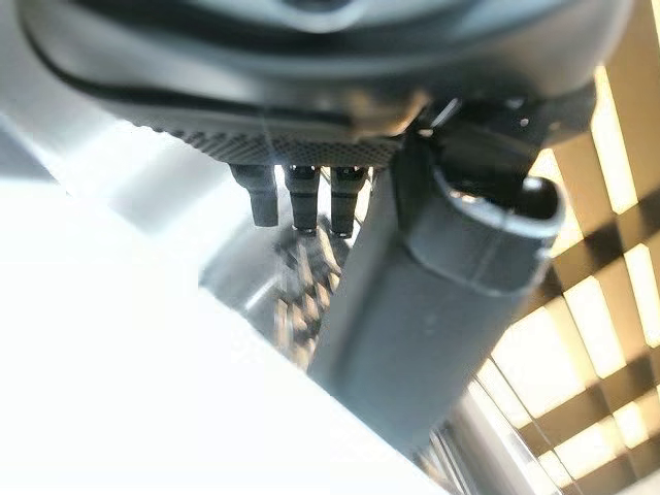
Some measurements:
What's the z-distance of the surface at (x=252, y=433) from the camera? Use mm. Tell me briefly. The estimated depth of the surface at (x=252, y=433) from the camera is 64 mm.
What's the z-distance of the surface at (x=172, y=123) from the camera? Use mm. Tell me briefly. The estimated depth of the surface at (x=172, y=123) from the camera is 63 mm.
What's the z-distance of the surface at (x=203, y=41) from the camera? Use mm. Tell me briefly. The estimated depth of the surface at (x=203, y=41) from the camera is 45 mm.
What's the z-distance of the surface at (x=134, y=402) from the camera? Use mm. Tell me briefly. The estimated depth of the surface at (x=134, y=402) from the camera is 58 mm.
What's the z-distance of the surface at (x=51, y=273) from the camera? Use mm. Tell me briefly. The estimated depth of the surface at (x=51, y=273) from the camera is 78 mm.
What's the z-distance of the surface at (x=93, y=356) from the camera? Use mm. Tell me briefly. The estimated depth of the surface at (x=93, y=356) from the camera is 62 mm.
